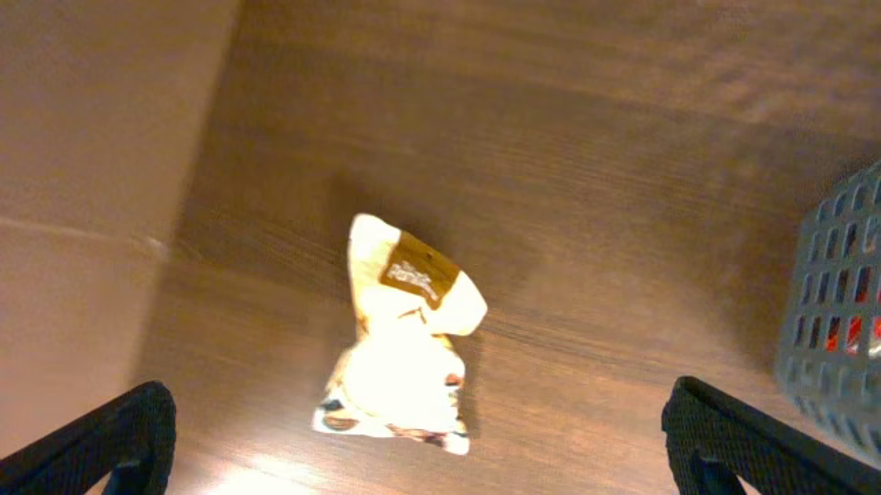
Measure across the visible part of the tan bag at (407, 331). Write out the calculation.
Actual size ≈ 19.7 cm
Edge pixels: (390, 436), (422, 242)
Apparent size = √((422 - 390)² + (436 - 242)²) = 197 px
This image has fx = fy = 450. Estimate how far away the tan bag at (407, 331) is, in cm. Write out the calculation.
Depth = focal length · actual size / apparent size = 450 · 19.7 / 197 = 45.0 cm
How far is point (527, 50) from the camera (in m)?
0.484
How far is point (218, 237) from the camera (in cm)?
51.4
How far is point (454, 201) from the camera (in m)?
0.476
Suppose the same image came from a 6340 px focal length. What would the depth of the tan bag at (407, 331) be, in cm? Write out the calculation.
Depth = focal length · actual size / apparent size = 6340 · 19.7 / 197 = 634.0 cm
